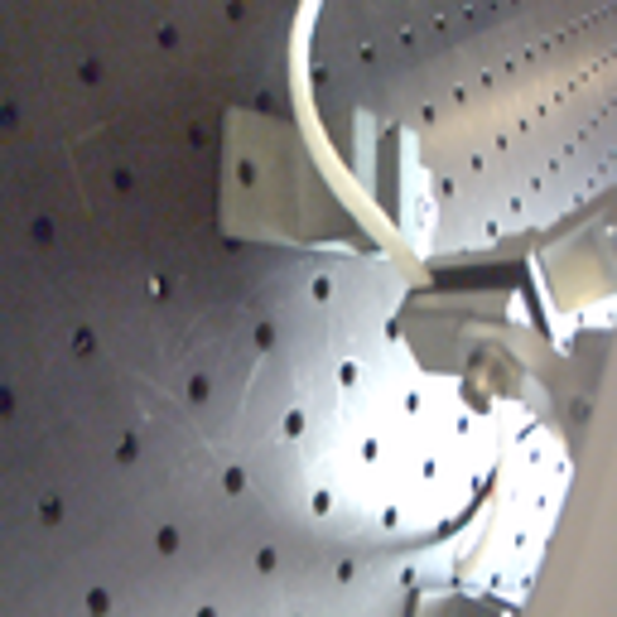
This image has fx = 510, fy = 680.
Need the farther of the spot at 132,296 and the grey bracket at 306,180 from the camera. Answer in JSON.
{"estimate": "grey bracket at 306,180"}
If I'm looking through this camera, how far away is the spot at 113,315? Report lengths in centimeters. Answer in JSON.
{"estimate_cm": 13}
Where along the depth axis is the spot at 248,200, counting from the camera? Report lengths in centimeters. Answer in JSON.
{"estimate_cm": 15}
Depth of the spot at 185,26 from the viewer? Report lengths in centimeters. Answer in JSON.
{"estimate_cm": 14}
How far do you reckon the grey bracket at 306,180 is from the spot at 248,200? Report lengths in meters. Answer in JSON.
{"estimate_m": 0.02}
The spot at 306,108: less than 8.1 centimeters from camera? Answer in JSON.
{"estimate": false}
